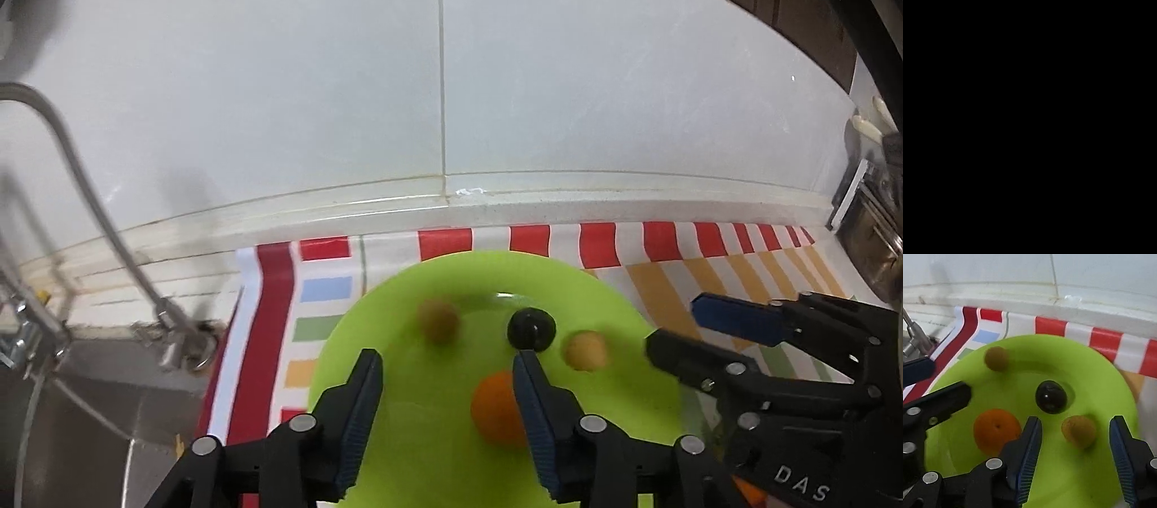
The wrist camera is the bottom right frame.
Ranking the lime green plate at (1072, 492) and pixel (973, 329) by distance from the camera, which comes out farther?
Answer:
pixel (973, 329)
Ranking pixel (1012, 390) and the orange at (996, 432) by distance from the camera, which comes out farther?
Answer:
pixel (1012, 390)
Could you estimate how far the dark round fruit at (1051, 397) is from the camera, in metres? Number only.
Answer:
0.187
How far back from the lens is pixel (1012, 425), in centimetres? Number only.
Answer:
17.5
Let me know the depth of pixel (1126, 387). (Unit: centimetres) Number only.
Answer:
17.9
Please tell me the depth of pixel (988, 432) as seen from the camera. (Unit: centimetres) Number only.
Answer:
17.0
